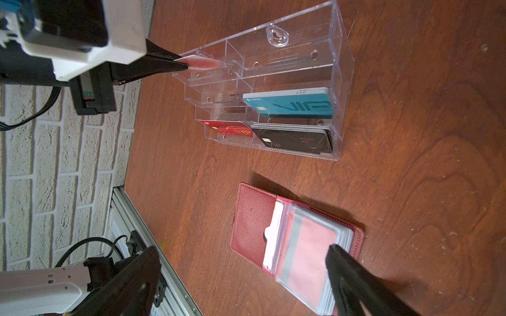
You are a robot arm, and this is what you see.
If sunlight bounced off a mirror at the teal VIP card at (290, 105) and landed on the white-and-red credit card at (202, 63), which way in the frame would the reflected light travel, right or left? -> Left.
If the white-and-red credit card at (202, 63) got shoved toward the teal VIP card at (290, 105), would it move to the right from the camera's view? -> Yes.
